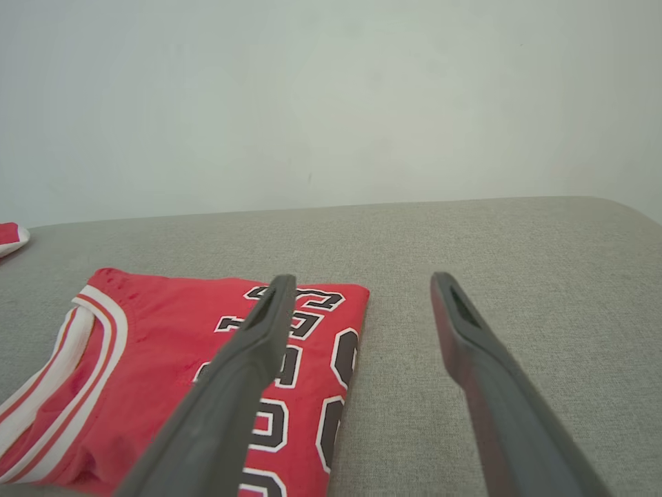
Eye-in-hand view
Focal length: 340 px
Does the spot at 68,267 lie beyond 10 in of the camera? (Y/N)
Y.
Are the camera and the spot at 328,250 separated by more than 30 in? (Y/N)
N.
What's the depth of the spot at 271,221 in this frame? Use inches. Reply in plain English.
The spot at 271,221 appears at a camera distance of 18.4 in.
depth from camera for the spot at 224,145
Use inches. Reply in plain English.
The z-distance from the camera to the spot at 224,145 is 26.8 in.
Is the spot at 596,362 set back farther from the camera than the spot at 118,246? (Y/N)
N.
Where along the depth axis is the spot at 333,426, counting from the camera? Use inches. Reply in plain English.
The range from the camera to the spot at 333,426 is 7.0 in.
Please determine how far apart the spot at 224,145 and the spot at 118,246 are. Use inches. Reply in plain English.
The vector from the spot at 224,145 to the spot at 118,246 has a length of 12.1 in.
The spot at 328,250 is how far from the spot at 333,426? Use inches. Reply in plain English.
The segment joining the spot at 333,426 and the spot at 328,250 has a length of 8.1 in.
